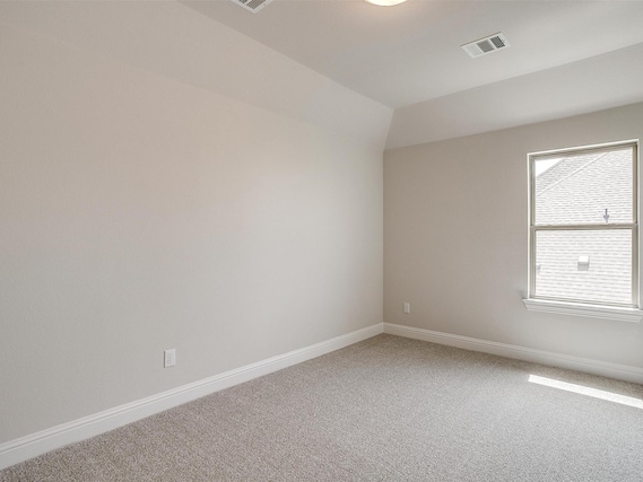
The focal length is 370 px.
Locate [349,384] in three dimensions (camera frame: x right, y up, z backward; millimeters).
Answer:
(246, -1229, -3198)

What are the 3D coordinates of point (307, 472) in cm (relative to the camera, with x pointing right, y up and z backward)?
(-7, -123, -199)

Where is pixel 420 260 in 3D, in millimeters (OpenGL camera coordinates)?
(1221, -235, -4530)

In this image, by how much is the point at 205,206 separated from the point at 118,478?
182 cm

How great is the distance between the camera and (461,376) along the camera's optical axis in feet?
11.0

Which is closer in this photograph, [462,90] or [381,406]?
[381,406]

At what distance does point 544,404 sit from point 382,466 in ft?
4.99

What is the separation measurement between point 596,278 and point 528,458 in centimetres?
211

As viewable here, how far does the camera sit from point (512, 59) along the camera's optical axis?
2963 millimetres

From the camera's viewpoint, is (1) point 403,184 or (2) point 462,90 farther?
(1) point 403,184

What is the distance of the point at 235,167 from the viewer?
321 centimetres

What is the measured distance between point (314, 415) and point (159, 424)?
3.38 ft

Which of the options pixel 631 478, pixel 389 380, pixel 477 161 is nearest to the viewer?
pixel 631 478

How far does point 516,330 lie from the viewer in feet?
12.4

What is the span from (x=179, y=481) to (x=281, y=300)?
6.02ft

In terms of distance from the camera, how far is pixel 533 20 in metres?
2.43

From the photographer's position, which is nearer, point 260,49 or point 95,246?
point 95,246

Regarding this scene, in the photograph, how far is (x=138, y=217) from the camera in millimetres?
2619

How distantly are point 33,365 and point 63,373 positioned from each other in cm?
17

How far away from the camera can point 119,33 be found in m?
2.36

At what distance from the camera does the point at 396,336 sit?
15.4ft

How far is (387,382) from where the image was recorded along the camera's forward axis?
324cm

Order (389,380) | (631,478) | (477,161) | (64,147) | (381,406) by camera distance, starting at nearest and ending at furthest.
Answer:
(631,478) → (64,147) → (381,406) → (389,380) → (477,161)
